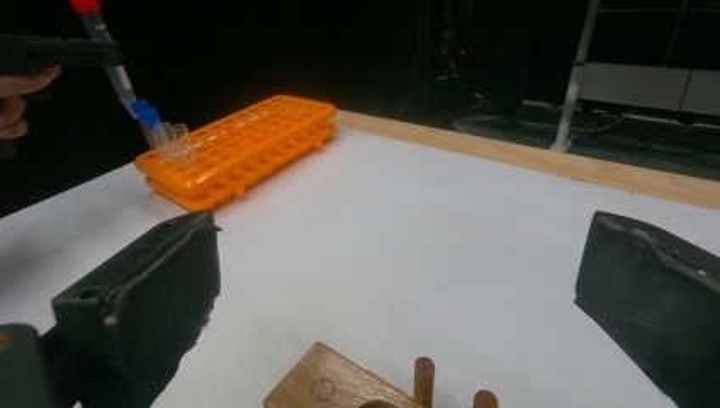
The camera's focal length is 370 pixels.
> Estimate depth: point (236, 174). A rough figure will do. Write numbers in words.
four hundred thirty-two millimetres
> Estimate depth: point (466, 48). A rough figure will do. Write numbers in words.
two thousand three millimetres
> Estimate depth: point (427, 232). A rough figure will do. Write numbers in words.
three hundred fifty-four millimetres
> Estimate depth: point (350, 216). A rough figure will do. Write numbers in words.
three hundred eighty-five millimetres
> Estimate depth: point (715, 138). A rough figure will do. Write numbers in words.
one thousand six hundred eight millimetres
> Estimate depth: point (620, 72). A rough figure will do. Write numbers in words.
one thousand four hundred eight millimetres
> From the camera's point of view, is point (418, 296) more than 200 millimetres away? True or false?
true
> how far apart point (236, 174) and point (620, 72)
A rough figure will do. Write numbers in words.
one thousand five hundred seventy-eight millimetres
